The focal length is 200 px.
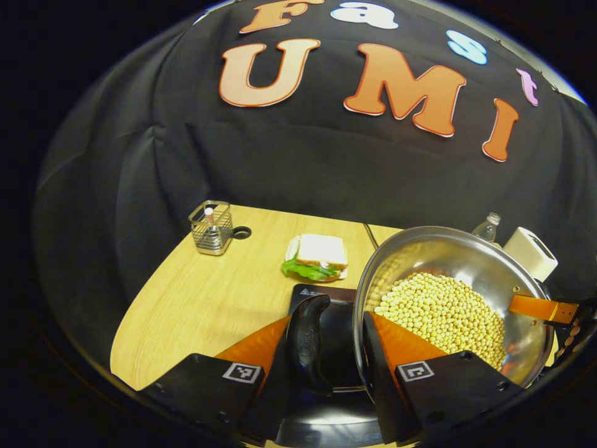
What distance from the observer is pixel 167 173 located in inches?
23.45

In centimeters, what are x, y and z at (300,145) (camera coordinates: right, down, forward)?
(0.0, -25.3, 53.0)

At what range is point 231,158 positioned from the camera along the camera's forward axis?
59.0 cm

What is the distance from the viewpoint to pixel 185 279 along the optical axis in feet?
1.043

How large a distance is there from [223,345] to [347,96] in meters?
0.664

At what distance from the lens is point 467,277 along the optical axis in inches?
6.71

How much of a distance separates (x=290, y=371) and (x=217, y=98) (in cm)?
72.0

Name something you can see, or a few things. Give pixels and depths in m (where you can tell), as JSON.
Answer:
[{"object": "pot", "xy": [476, 261], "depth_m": 0.163}, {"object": "wooden table", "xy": [202, 305], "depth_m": 0.278}, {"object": "sandwich", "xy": [316, 257], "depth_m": 0.366}, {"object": "induction cooktop", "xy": [326, 323]}, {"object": "wire basket", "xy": [211, 227]}]

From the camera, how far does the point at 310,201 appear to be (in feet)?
2.061

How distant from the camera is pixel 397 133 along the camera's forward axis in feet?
1.499

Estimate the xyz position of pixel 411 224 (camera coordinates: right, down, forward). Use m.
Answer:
(0.401, 0.000, 0.628)

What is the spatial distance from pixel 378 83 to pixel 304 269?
0.567 meters

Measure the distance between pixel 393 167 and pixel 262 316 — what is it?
0.548 meters

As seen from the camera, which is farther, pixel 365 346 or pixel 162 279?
pixel 162 279

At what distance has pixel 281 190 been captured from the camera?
62.1 cm

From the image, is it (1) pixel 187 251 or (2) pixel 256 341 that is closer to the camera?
(2) pixel 256 341

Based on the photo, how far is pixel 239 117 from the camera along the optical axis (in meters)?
0.508

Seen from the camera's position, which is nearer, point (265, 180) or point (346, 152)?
point (346, 152)
